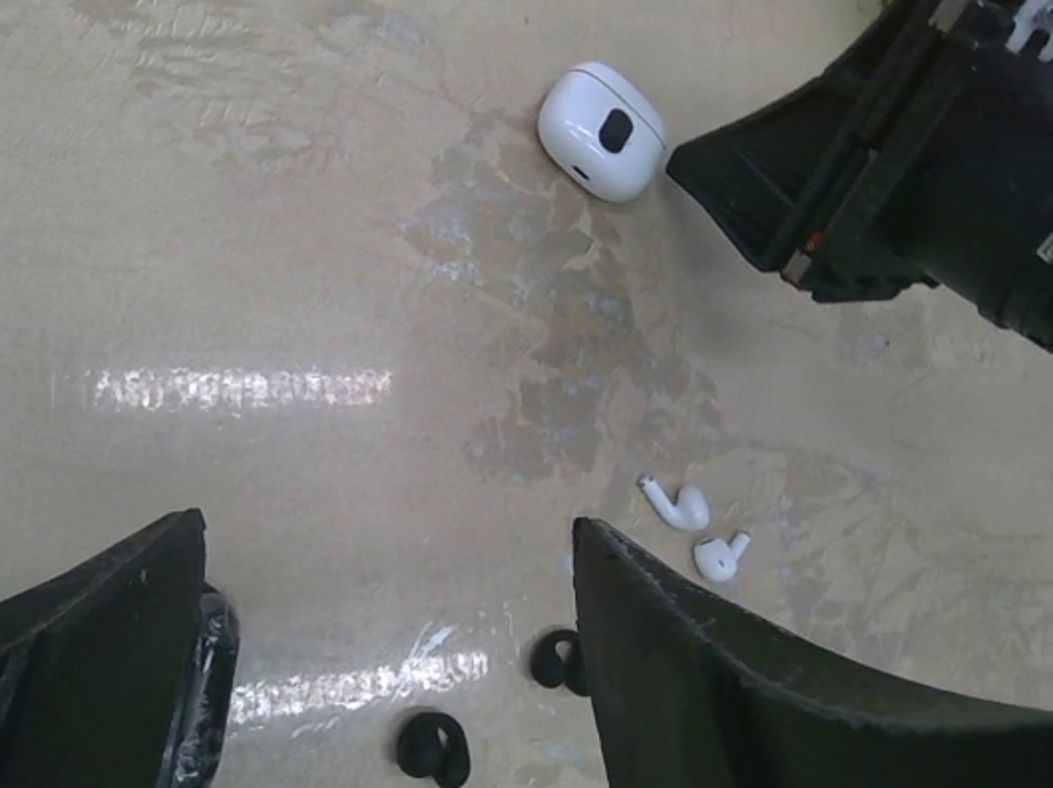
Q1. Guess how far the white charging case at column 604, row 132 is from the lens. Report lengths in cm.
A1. 29.6 cm

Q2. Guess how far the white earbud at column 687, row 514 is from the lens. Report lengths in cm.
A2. 31.4 cm

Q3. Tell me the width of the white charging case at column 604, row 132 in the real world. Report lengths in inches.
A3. 2.0 in

